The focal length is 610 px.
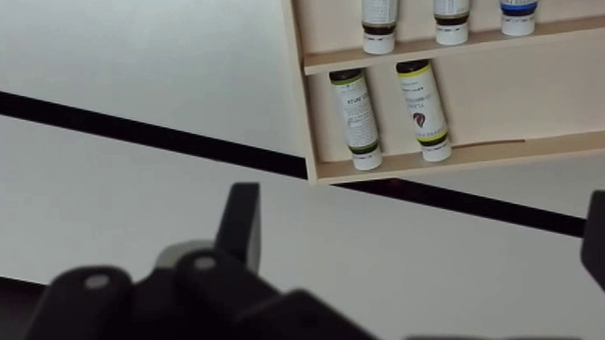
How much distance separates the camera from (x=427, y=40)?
0.421 m

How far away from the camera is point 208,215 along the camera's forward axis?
19.61 inches

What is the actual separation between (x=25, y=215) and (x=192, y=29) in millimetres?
213

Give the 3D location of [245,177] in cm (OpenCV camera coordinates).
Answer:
(-4.5, 0.6, 48.1)

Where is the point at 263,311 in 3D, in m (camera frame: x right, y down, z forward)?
(-0.006, 0.022, 0.095)

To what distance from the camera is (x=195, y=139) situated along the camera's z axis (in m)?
0.470

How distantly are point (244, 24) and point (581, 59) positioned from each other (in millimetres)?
244

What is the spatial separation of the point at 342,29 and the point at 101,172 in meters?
0.219

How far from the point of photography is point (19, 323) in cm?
52.6

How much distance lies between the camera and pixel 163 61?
0.435 meters

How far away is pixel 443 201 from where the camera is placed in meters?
0.498

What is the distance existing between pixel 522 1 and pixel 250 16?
183 mm

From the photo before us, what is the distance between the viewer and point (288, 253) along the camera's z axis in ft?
1.698

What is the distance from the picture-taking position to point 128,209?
0.495 metres

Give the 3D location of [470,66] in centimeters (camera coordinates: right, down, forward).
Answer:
(12.2, -7.6, 43.5)

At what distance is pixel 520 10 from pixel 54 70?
329mm

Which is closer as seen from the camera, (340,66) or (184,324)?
(184,324)

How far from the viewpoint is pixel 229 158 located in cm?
47.7

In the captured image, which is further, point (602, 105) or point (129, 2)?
point (602, 105)

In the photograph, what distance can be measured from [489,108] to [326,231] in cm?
16.5

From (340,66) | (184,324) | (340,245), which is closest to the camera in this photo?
(184,324)

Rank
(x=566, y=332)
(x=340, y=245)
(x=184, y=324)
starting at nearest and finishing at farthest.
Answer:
(x=184, y=324) → (x=340, y=245) → (x=566, y=332)

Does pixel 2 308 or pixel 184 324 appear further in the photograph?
pixel 2 308
